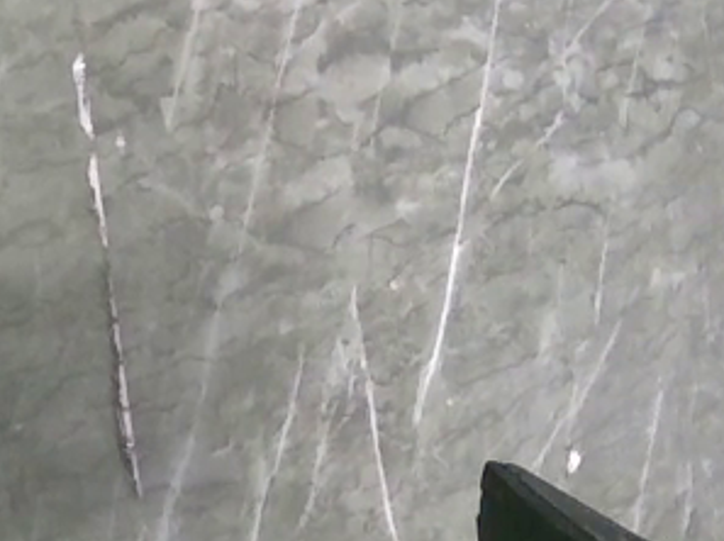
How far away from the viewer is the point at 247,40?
251 mm

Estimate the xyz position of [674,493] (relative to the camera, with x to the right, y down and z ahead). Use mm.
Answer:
(124, 90, 391)

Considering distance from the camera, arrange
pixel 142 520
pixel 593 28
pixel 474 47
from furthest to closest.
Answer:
pixel 593 28
pixel 474 47
pixel 142 520

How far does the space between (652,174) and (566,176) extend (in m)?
0.05

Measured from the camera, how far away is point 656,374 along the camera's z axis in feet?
1.25

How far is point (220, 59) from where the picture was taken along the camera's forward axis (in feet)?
0.81

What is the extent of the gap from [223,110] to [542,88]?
129mm

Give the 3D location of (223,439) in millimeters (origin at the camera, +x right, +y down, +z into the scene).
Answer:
(-36, 44, 245)

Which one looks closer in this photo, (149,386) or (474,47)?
(149,386)

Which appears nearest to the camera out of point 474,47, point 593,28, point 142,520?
point 142,520

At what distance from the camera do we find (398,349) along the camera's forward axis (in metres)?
0.29

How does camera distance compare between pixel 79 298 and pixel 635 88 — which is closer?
pixel 79 298

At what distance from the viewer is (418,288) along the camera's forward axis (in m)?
0.29

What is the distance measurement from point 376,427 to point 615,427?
12.0 cm

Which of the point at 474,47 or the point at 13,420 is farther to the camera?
the point at 474,47

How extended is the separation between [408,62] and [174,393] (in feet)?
0.40

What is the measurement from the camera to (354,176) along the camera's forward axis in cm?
27.6

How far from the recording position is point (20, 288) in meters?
0.21

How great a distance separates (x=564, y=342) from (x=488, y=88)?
9.1 centimetres

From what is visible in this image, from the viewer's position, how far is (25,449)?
20.9cm

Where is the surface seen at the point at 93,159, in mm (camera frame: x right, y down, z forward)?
(-63, -26, 222)

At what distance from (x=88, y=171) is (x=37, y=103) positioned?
19mm

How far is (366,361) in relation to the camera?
0.917 ft
